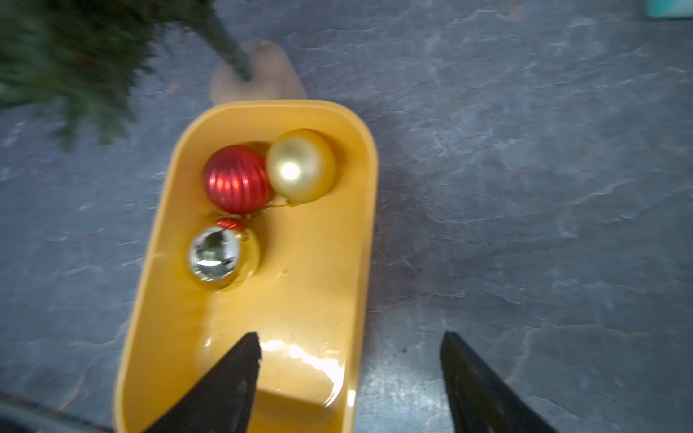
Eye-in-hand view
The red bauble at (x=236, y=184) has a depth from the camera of 20.2 cm.
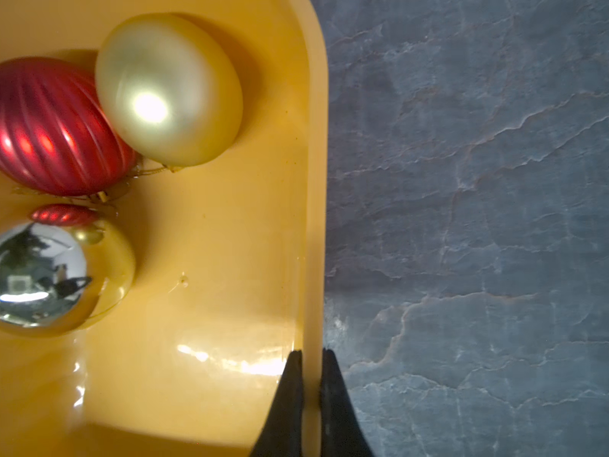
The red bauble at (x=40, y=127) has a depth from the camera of 10.8 cm.
